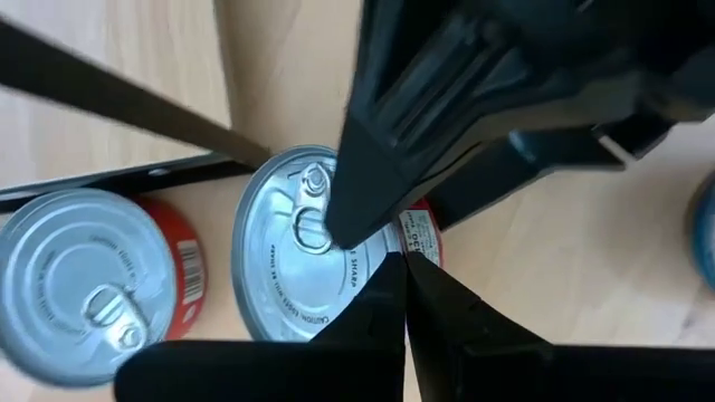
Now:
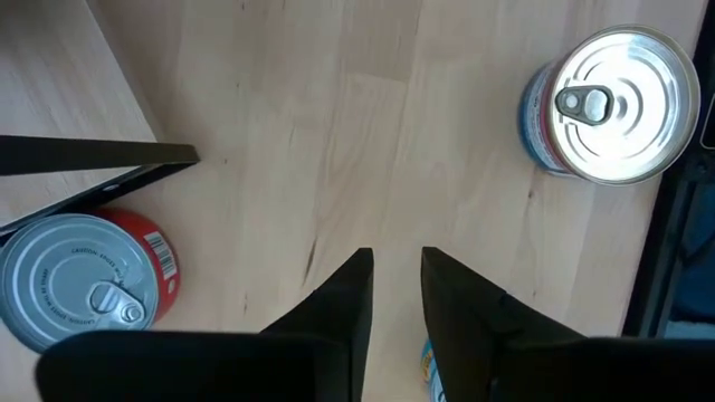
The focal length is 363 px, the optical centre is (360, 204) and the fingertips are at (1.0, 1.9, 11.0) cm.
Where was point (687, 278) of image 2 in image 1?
out of view
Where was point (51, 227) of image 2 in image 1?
[78, 202]
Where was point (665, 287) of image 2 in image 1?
out of view
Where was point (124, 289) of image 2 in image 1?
[133, 302]
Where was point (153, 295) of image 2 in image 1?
[165, 320]
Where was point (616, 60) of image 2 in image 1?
out of view
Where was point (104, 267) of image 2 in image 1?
[119, 268]
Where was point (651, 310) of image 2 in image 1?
out of view
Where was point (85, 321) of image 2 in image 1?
[73, 329]
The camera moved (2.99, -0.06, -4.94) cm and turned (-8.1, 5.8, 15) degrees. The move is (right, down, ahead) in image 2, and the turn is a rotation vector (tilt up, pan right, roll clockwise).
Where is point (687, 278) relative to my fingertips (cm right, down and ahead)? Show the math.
Match in image 1: out of view, so can't triangulate
Depth: about 23.6 cm
Right of the camera: about 21.6 cm
Down from the camera: about 4.9 cm
From the fingertips = (right, down, depth) - fingertips = (21.6, 4.9, 23.6) - (1.0, 1.9, 11.0) = (20.6, 3.0, 12.6) cm
Between the fingers? no
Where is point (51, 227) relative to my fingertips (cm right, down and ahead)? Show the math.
Match in image 1: (78, 202)
Lens distortion: small
With the camera's turn undone = (78, 202) rotated by (8.1, -5.8, -15) degrees = (19, 233)
Disparity in x = 19 - 51 = -32 px
Pixels from centre = 19 - 360 = -341 px
Depth = (focal length * move right - pixels from centre * move ahead) / disparity = (363 * 2.99 - (-341) * (-4.94)) / (-32) = (1085.37 - 1684.54) / (-32) = -599.17 / (-32) = 18.7 cm
Right of the camera: about -16.2 cm
Down from the camera: about 1.1 cm
From the fingertips = (right, down, depth) - fingertips = (-16.2, 1.1, 18.7) - (1.0, 1.9, 11.0) = (-17.2, -0.8, 7.7) cm
Between the fingers? no
